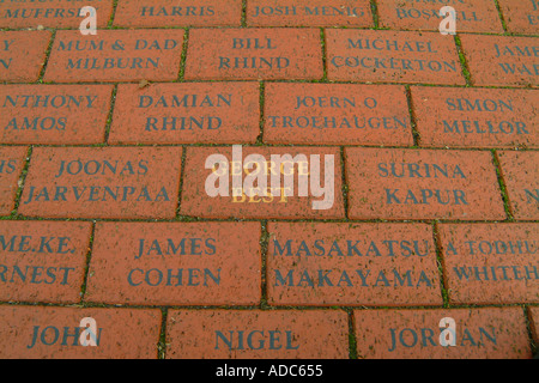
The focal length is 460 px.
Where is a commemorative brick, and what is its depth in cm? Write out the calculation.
Pixel: (255, 334)
Edges: (167, 334), (346, 334)
Size in pixels = 346 - 167 = 179 px
Real size ≈ 20.3 cm
Depth = focal length * real size / size in pixels = 460 * 20.3 / 179 = 52.2 cm
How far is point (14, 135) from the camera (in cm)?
60.3
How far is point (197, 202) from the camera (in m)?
0.563
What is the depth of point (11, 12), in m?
0.687
